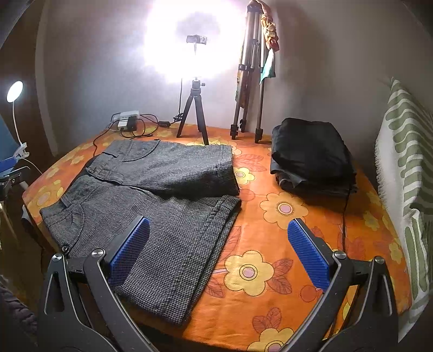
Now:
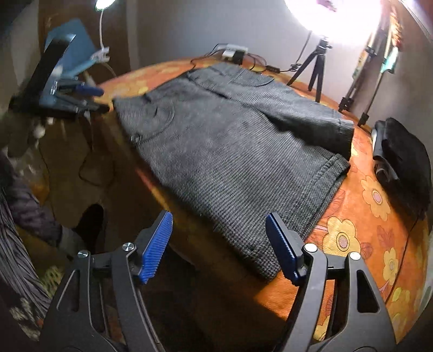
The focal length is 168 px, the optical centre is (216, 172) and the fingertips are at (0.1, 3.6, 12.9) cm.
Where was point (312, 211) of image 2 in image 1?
[201, 263]
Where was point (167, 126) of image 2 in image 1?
[82, 230]
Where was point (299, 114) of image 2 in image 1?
[178, 175]
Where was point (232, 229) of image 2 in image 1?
[140, 298]
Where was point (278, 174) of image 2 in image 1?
[166, 243]
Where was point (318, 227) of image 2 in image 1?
[216, 271]
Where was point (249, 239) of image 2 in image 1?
[153, 301]
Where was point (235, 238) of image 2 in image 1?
[144, 304]
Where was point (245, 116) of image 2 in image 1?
[134, 199]
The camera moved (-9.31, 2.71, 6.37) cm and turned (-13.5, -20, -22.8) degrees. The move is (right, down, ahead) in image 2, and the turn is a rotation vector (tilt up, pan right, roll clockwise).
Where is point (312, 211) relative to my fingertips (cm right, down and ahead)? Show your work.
Match in image 1: (201, 263)
Lens distortion: too large to triangulate
Estimated depth: about 17.0 cm
Right of the camera: about 11.2 cm
Down from the camera: about 4.6 cm
From the fingertips = (right, down, depth) - fingertips = (11.2, 4.6, 17.0) - (0.1, 3.6, 12.9) = (11.1, 1.0, 4.1) cm
If I closed now, would that point be between the fingertips? no
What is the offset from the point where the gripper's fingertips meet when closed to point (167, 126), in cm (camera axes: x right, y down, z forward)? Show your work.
Match in image 1: (82, 230)
Lens distortion: too large to triangulate
Estimated depth: about 23.9 cm
Right of the camera: about -7.4 cm
Down from the camera: about -6.9 cm
From the fingertips = (right, down, depth) - fingertips = (-7.4, -6.9, 23.9) - (0.1, 3.6, 12.9) = (-7.5, -10.5, 11.0) cm
If I closed now, would that point be between the fingertips? no
